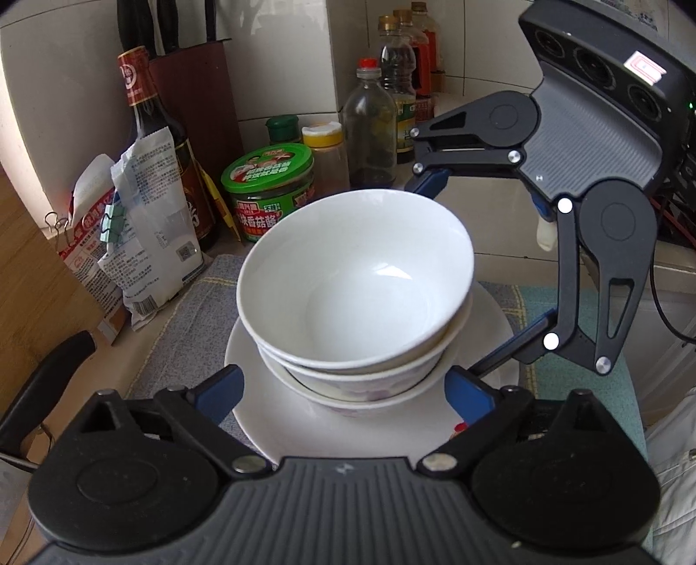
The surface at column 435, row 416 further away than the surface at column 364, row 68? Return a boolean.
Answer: false
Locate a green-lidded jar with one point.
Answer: column 270, row 191
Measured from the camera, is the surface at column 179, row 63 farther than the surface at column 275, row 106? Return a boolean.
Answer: false
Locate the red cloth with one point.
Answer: The camera can't see the red cloth from here.
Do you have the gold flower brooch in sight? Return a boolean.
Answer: false
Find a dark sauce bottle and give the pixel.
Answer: column 147, row 113
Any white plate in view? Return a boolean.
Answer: true
